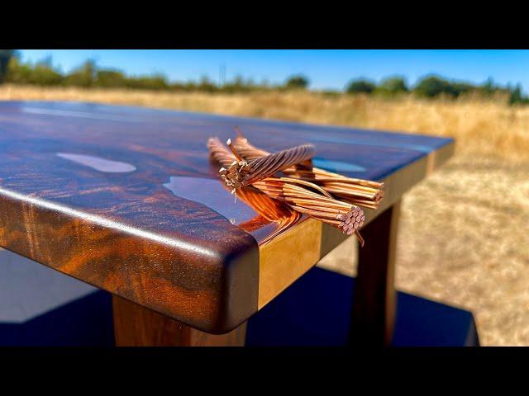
The actual distance between the table leg located at x=376, y=281 and the spot at pixel x=16, y=212 is close to 659 millimeters.
The copper wire bundle located at x=298, y=194 has a depth from the camera of 484 millimeters.
The table leg located at x=376, y=281 sits 1014 millimeters from the camera.
